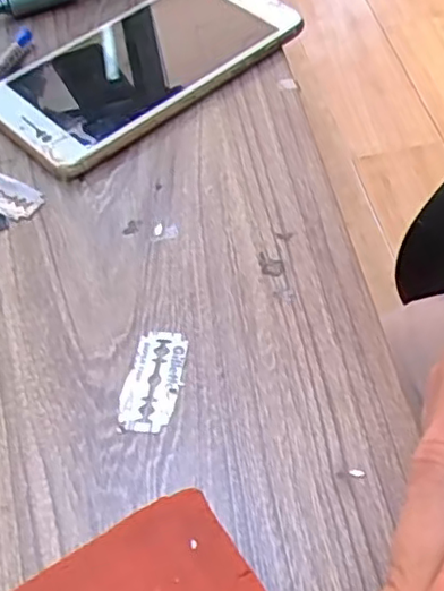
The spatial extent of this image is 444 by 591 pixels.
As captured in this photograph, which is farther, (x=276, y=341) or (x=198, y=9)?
(x=198, y=9)

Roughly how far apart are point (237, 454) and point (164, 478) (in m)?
0.026

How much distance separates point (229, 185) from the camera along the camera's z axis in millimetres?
323

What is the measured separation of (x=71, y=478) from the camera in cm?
24.6

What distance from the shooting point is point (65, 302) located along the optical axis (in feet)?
0.958

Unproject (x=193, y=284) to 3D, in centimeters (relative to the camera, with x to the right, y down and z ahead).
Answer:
(-1.1, -0.4, 29.2)

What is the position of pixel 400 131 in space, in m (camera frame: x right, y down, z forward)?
(0.377, -0.342, 1.524)

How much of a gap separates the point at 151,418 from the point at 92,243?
0.298ft

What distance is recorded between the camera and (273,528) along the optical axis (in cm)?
22.5

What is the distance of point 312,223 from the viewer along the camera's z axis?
30.4 centimetres

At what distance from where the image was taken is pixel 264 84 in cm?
36.8

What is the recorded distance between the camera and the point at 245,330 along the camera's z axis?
10.78 inches

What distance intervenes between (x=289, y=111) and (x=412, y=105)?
1.307 metres

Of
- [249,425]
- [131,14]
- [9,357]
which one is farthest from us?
[131,14]

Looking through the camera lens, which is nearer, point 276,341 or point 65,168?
point 276,341

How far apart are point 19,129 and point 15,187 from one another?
0.033 meters

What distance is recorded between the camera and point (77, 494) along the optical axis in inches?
9.51

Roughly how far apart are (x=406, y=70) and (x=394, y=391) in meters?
1.418

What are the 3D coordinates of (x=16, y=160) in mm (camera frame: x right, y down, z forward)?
(-95, -62, 349)

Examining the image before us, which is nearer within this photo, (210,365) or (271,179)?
(210,365)

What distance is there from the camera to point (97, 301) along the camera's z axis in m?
0.291

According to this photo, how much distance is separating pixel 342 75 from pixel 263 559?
1.483 m

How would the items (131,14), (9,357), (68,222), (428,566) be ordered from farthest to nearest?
(131,14)
(68,222)
(9,357)
(428,566)
